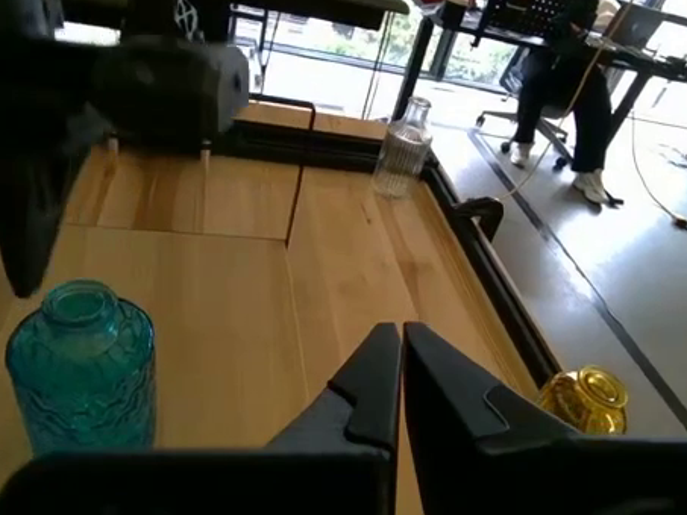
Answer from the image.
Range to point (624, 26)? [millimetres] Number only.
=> 2549
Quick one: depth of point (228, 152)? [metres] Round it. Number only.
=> 0.65
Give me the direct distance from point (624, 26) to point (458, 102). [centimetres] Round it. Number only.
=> 120
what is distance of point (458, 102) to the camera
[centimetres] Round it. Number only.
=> 356
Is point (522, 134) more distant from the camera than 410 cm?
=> No.
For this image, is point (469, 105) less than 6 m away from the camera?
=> Yes.
